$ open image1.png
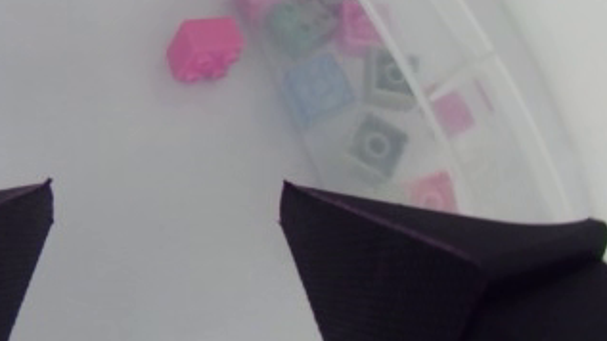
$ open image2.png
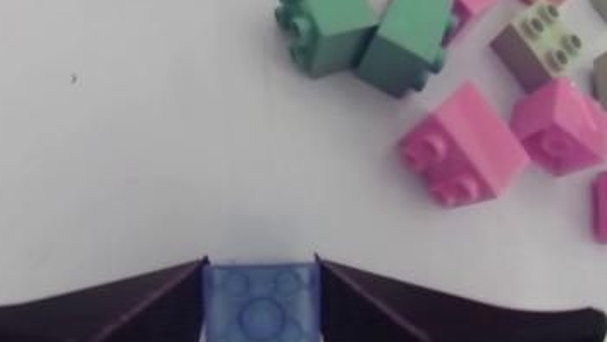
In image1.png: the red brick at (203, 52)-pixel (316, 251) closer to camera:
Pixel (316, 251).
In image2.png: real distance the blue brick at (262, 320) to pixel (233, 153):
0.059 m.
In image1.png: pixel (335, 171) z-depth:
0.256 m.
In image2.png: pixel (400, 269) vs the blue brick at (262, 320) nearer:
The blue brick at (262, 320).
